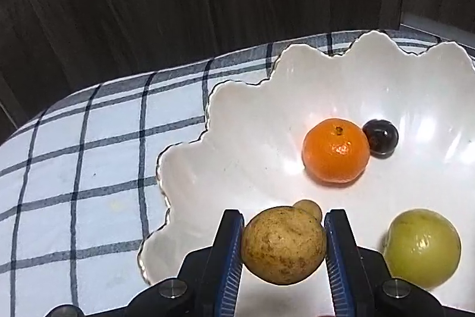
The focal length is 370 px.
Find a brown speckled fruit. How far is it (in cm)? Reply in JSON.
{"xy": [283, 245], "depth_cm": 10.2}
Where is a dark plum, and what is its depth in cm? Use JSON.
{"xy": [380, 137], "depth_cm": 25.7}
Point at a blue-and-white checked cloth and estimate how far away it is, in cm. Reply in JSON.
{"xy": [50, 217], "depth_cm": 24.8}
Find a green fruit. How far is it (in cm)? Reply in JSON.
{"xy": [423, 248], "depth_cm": 17.5}
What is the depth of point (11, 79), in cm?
39.4
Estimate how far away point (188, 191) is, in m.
0.21
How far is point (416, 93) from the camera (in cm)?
27.0
